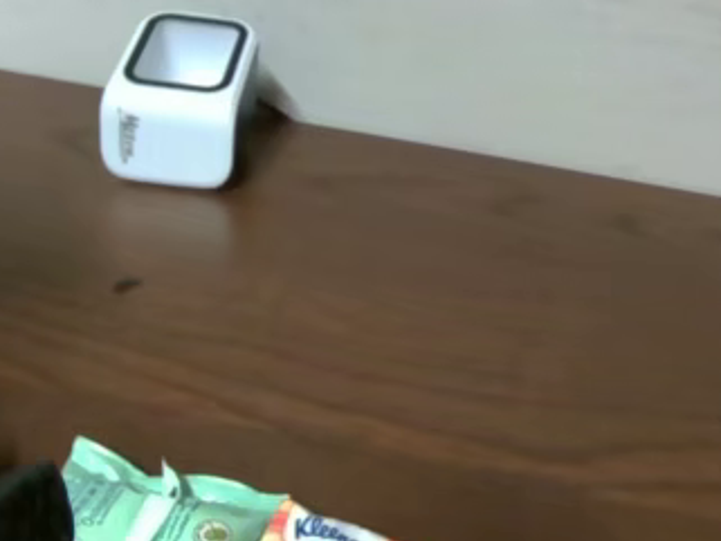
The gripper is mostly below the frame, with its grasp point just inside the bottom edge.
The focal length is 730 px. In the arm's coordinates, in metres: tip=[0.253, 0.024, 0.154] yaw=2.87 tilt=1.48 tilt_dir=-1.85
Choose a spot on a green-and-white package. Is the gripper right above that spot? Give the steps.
Green-and-white package: at (169, 528)
Where the gripper would land: below the picture
Error right in the picture ≈ -0.071 m
Error up in the picture ≈ 0.094 m
Picture right, in the arm's axes = (cos(yaw), sin(yaw)) = (cos(2.87), sin(2.87)) = (-0.963, 0.268)
Picture up, in the arm's axes = (-sin(yaw), cos(yaw)) = (-0.268, -0.963)
Move = error right × picture right + error up × picture up = -0.071 × (-0.963, 0.268) + 0.094 × (-0.268, -0.963) = (0.043, -0.110) m
New position = tip + move = (0.253, 0.024) + (0.043, -0.110) = (0.296, -0.086) m
Length of the move = √(0.043² + (-0.110)²) = 0.118 m
Lined up (within 0.02 m)? 0.118 ≥ 0.02, so no
